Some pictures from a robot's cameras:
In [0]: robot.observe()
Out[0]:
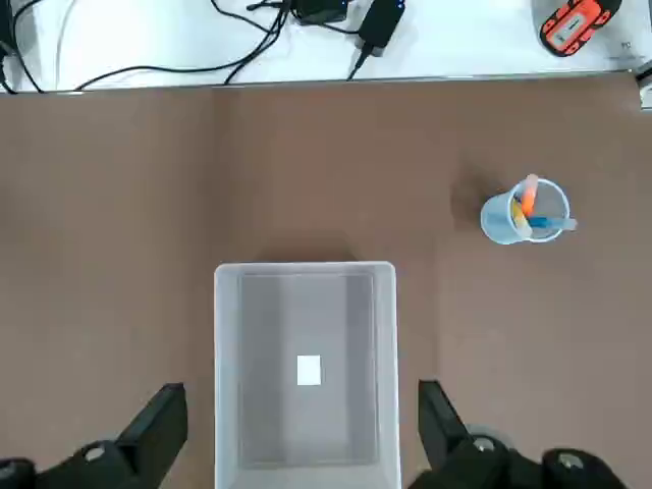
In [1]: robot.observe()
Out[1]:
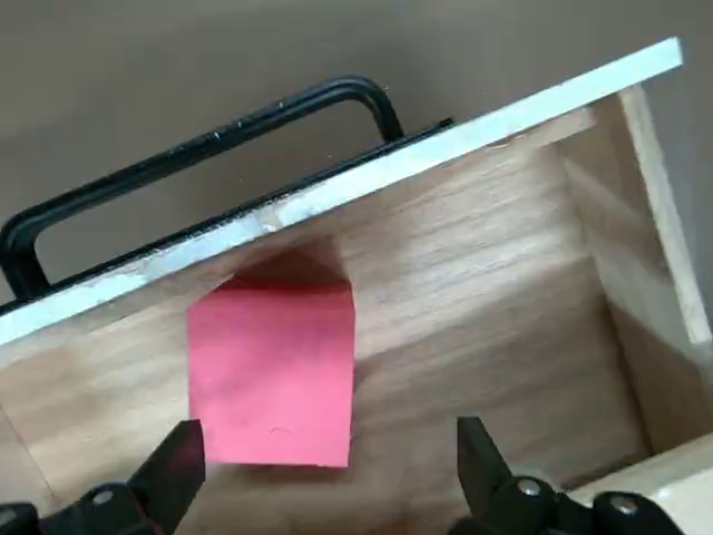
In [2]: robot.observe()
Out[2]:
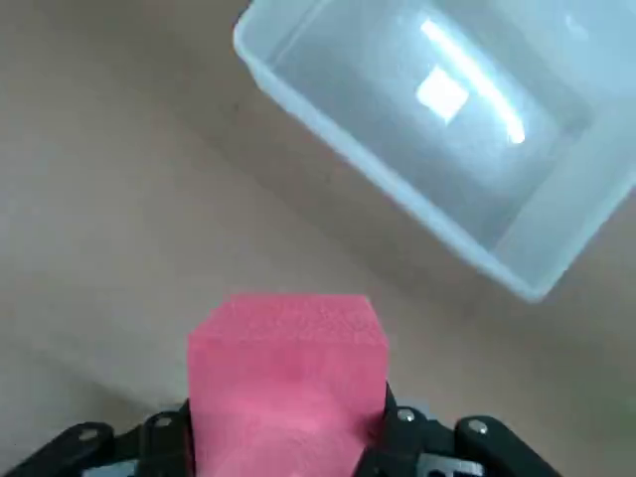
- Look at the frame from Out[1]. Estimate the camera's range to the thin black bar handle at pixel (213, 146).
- 16.3 cm.
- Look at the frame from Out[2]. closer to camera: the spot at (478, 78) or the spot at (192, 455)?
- The spot at (192, 455).
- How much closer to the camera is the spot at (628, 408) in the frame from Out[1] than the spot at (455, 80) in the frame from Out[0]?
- 43.1 cm.
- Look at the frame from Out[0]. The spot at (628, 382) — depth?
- 62.2 cm.
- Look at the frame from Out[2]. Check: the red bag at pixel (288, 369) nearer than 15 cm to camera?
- Yes.
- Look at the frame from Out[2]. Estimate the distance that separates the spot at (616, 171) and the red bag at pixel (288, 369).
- 37.5 cm.
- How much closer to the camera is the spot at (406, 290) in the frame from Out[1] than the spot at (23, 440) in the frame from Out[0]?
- 37.5 cm.
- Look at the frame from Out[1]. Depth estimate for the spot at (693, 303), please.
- 16.6 cm.
